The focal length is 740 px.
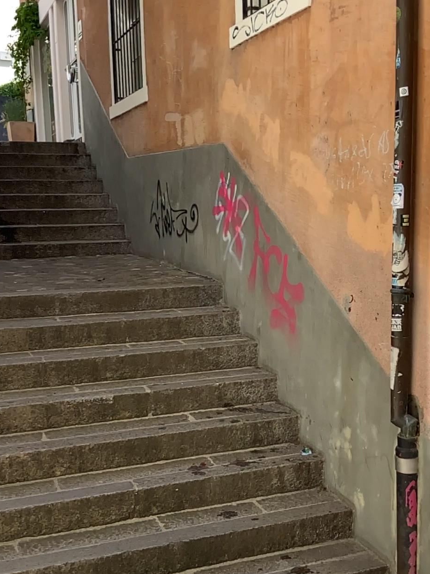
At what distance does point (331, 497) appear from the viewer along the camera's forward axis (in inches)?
148

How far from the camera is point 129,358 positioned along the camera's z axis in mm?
4658

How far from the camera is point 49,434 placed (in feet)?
12.9

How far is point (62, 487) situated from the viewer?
144 inches

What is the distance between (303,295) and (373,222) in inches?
30.4

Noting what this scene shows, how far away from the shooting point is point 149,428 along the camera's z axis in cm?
410

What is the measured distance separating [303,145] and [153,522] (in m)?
2.16

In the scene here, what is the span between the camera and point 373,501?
3.61 meters

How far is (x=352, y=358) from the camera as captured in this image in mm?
3762

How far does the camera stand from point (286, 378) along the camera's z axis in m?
4.45

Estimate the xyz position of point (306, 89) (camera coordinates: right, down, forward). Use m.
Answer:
(0.50, -1.08, 4.09)

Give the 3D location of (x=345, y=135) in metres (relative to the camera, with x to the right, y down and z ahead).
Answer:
(0.65, -0.76, 3.72)

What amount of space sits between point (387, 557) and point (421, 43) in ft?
7.68

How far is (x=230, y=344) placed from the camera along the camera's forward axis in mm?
4811

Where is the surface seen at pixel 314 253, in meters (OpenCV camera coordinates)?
(0.54, -0.18, 4.08)
